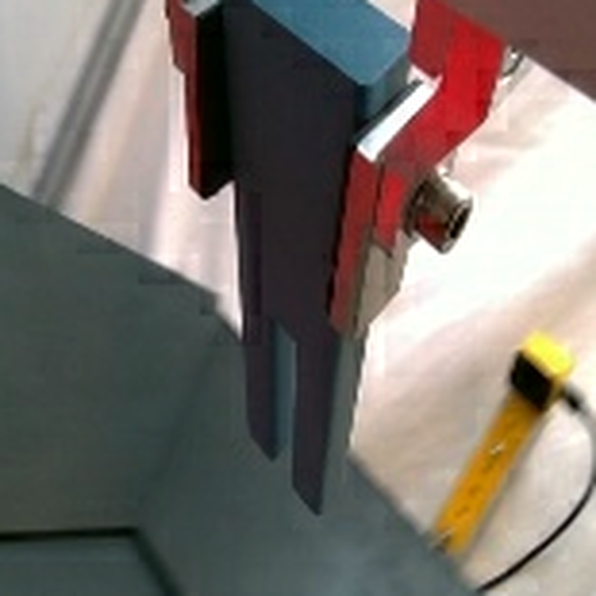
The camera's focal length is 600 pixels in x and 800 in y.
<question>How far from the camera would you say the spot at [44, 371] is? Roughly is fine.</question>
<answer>48 cm</answer>
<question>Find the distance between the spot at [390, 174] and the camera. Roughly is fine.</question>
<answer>11 cm</answer>
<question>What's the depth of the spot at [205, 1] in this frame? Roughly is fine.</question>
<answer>13 cm</answer>
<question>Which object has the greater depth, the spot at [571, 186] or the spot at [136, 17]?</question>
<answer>the spot at [136, 17]</answer>
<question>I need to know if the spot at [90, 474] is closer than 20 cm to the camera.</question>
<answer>no</answer>
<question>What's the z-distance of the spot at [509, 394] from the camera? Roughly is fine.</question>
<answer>61 cm</answer>
